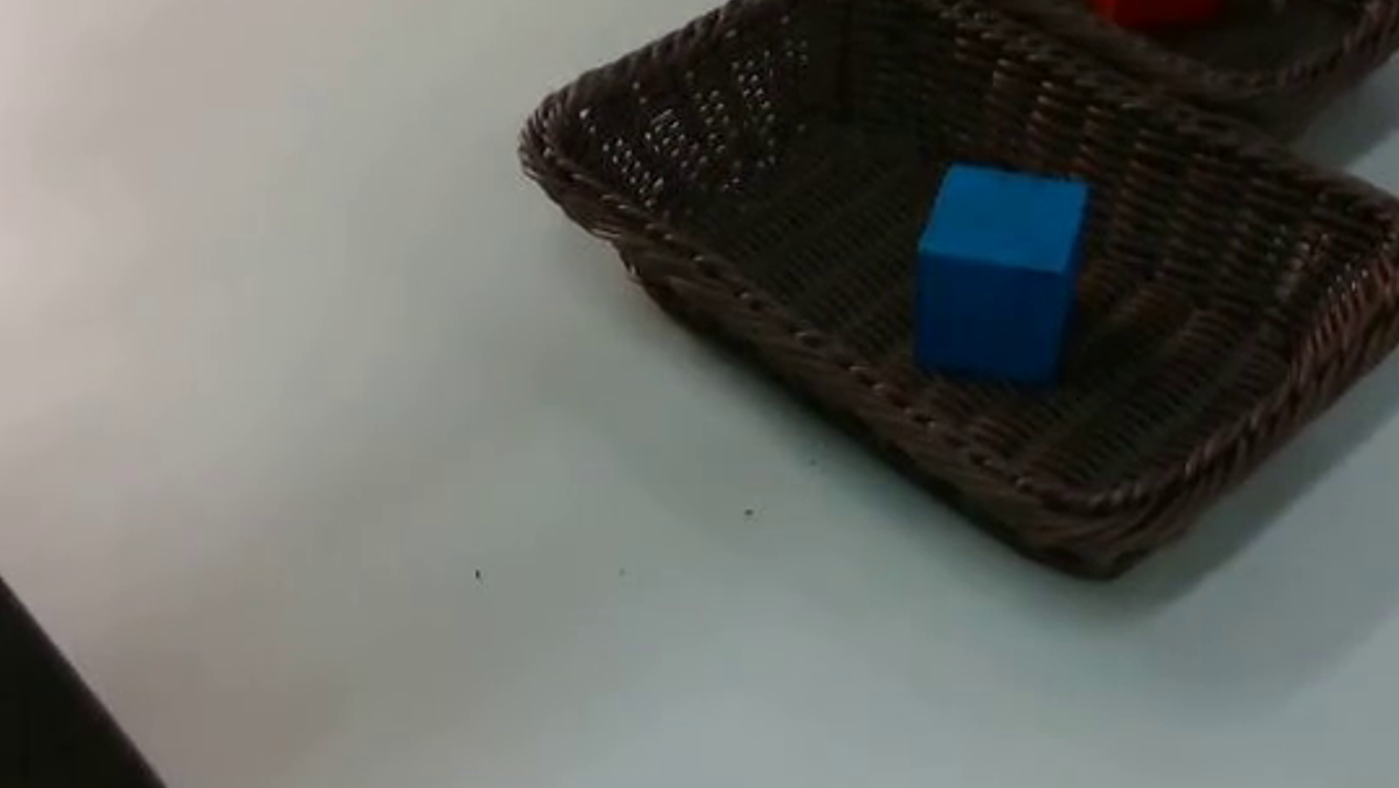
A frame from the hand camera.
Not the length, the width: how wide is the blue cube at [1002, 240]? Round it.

5cm

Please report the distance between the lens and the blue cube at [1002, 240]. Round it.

52cm

